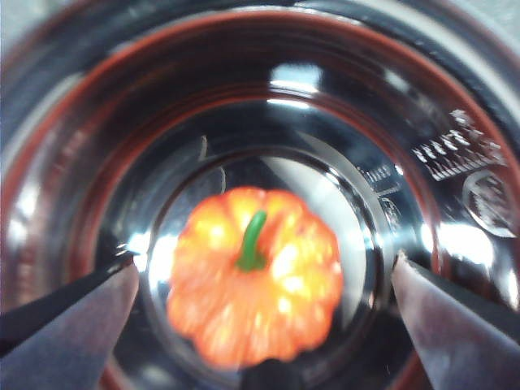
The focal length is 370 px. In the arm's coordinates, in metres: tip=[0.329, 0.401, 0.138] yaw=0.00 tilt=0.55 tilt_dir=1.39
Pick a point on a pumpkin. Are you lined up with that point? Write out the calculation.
Pumpkin: pixel (257, 278)
Where the gripper would land: (261, 263)
Gap right in the picture ≈ -0.002 m
Gap up in the picture ≈ -0.006 m
Picture right, in the arm's axes = (cos(yaw), sin(yaw)) = (cos(0.00), sin(0.00)) = (1.000, 0.000)
Picture up, in the arm's axes = (-sin(yaw), cos(yaw)) = (0.000, 1.000)
Move = gap right * picture right + gap up * picture up = -0.002 * (1.000, 0.000) + (-0.006) * (0.000, 1.000) = (-0.002, -0.006) m
Target = tip + move = (0.329, 0.401) + (-0.002, -0.006) = (0.327, 0.395) m
Distance to move = sqrt((-0.002)^2 + (-0.006)^2) = 0.006 m
Lined up (within 0.02 m)? 0.006 < 0.02, so yes
